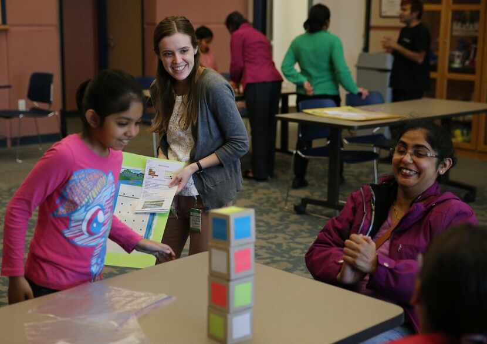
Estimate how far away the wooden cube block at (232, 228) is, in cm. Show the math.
Edges: (209, 226), (255, 226)
Real size ≈ 9.7 cm
Apparent size = 255 − 209 = 46 px
Focal length ≈ 720 px
Distance = focal length × real size / apparent size = 720 × 9.7 / 46 = 151.8 cm
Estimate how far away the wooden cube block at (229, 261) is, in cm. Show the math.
Edges: (209, 262), (254, 262)
Real size ≈ 9.6 cm
Apparent size = 254 − 209 = 45 px
Distance = focal length × real size / apparent size = 720 × 9.6 / 45 = 153.6 cm
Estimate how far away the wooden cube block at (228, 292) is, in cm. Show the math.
Edges: (208, 294), (253, 294)
Real size ≈ 9.8 cm
Apparent size = 253 − 208 = 45 px
Distance = focal length × real size / apparent size = 720 × 9.8 / 45 = 156.8 cm
